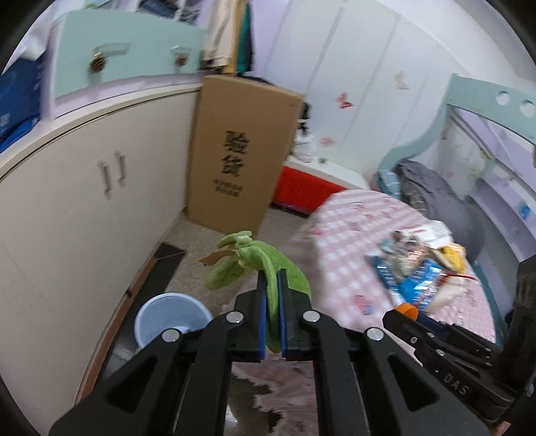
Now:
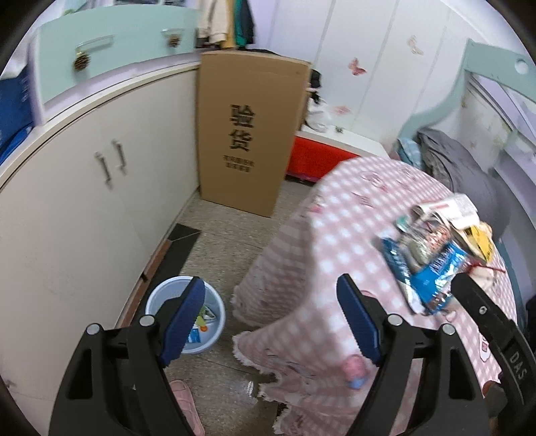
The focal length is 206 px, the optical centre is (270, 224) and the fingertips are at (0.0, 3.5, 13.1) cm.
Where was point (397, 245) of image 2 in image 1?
[383, 261]
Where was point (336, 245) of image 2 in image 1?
[336, 261]
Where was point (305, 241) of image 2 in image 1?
[309, 259]
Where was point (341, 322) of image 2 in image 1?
[348, 319]
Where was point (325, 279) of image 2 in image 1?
[331, 287]
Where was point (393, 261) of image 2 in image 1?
[380, 273]
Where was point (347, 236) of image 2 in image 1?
[344, 254]
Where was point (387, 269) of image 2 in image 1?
[376, 280]
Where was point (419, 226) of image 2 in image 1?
[400, 247]
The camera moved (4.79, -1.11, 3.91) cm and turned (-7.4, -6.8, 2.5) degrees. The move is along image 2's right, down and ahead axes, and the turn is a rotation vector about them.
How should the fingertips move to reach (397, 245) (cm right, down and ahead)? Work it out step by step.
In image 1: (383, 261)
Lens distortion: noticeable, but triangulation still works here
Corrected for the turn = (383, 261) rotated by (7.4, 6.8, -2.5) degrees = (416, 230)
Parallax in x = 416 - 397 = 19 px
Pixels from centre = 416 - 270 = 146 px
Depth = (focal length * move right - pixels from centre * move ahead) / parallax = (206 * 4.79 - 146 * 3.91) / 19 = (986.74 - 570.86) / 19 = 415.88 / 19 = 21.9 cm
Right of the camera: about 15.8 cm
Down from the camera: about 2.6 cm
From the fingertips = (right, down, depth) - fingertips = (15.8, 2.6, 21.9) - (0.0, 3.5, 13.1) = (15.8, -0.9, 8.8) cm
Between the fingers? no
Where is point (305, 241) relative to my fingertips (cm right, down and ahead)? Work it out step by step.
In image 1: (309, 259)
Lens distortion: small
Corrected for the turn = (309, 259) rotated by (7.4, 6.8, -2.5) degrees = (335, 230)
Parallax in x = 335 - 305 = 30 px
Pixels from centre = 335 - 270 = 65 px
Depth = (focal length * move right - pixels from centre * move ahead) / parallax = (206 * 4.79 - 65 * 3.91) / 30 = (986.74 - 254.15) / 30 = 732.59 / 30 = 24.4 cm
Right of the camera = (x - centre x) * depth / focal length = (305 - 270) * 24.4 / 206 = 4.1 cm
Down from the camera = (y - centre y) * depth / focal length = (241 - 224) * 24.4 / 206 = 2.0 cm
From the fingertips = (right, down, depth) - fingertips = (4.1, 2.0, 24.4) - (0.0, 3.5, 13.1) = (4.1, -1.5, 11.3) cm
Between the fingers? no
